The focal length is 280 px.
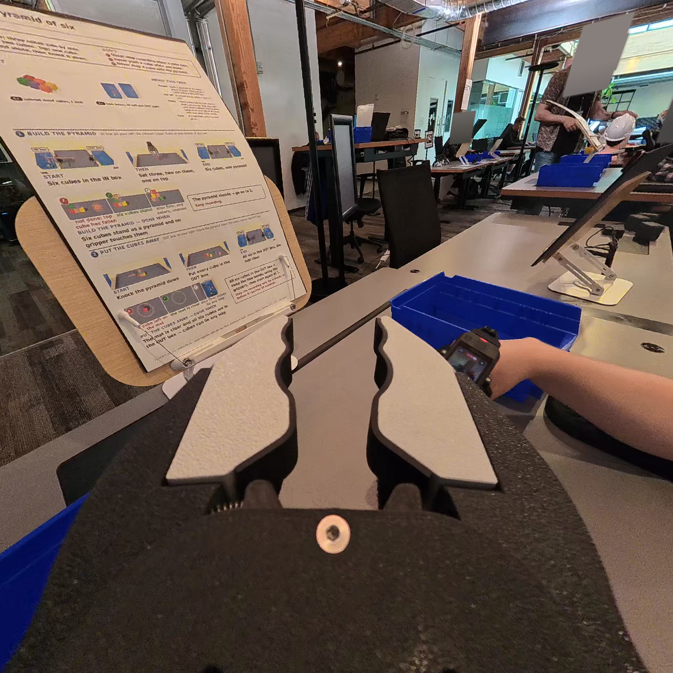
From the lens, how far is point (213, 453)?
0.066 meters

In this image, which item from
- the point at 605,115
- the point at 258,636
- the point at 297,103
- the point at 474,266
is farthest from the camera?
the point at 297,103

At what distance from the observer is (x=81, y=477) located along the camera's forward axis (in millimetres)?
393

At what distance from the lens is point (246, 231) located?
447 millimetres

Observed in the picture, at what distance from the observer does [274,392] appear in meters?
0.084

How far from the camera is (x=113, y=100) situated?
1.150 ft

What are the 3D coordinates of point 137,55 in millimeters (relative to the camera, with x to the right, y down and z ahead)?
(-273, -385, 387)

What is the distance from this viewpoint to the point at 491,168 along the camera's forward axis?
4929 millimetres

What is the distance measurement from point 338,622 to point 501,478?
44mm

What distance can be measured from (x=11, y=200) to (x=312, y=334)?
21.071 feet

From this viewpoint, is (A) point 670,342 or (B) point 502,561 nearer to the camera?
(B) point 502,561

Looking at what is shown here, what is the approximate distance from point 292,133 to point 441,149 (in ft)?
8.394

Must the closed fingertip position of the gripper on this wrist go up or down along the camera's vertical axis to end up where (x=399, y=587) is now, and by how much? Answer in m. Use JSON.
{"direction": "down", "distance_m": 0.046}

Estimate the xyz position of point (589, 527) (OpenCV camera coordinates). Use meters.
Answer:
(0.284, 0.215, 0.318)

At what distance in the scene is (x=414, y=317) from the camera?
54.6 centimetres

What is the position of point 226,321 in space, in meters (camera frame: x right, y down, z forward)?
(-0.165, -0.022, 0.422)

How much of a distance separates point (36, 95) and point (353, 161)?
969 mm

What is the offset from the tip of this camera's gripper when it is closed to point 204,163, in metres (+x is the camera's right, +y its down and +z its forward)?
(-0.189, -0.241, 0.263)

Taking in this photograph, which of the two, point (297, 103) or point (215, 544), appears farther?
point (297, 103)

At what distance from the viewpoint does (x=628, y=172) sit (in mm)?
599

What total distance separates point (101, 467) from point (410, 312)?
552 mm

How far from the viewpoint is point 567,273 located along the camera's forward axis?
0.952 m

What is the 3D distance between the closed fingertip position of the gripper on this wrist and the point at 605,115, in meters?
4.719

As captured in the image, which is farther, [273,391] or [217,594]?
[273,391]

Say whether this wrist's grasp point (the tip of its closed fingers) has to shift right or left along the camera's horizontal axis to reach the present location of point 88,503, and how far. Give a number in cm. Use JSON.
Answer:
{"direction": "left", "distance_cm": 4.9}

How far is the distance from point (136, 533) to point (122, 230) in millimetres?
393

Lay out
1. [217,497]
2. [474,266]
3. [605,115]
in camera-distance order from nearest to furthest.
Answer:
1. [217,497]
2. [474,266]
3. [605,115]
